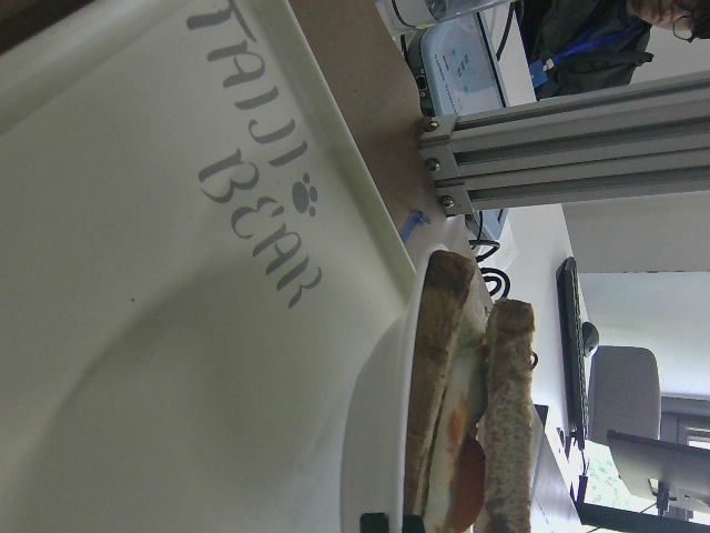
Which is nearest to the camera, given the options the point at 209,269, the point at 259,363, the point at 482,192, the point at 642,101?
the point at 209,269

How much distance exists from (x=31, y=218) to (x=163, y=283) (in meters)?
0.047

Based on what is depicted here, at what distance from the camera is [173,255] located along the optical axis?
0.183 meters

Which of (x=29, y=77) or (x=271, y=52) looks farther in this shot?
(x=271, y=52)

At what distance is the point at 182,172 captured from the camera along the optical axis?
18.8 cm

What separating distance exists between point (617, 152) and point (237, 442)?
0.264 metres

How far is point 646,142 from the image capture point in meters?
0.291

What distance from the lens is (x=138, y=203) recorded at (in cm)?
17.2

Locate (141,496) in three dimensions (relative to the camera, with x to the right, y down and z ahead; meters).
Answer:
(-0.070, 0.074, 0.168)

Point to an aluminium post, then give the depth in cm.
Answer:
(555, 144), 32.1 cm

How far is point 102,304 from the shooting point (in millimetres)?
160

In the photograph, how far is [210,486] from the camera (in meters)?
0.192

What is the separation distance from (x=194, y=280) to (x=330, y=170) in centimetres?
10.3

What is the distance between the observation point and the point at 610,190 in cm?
32.4

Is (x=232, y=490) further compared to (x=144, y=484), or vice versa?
(x=232, y=490)

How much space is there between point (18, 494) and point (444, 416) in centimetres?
13.4

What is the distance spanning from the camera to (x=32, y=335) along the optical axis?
142mm

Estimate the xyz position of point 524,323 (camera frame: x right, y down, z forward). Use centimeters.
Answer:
(6.6, 2.1, 20.2)

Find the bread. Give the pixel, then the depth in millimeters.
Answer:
(506, 423), 186 millimeters
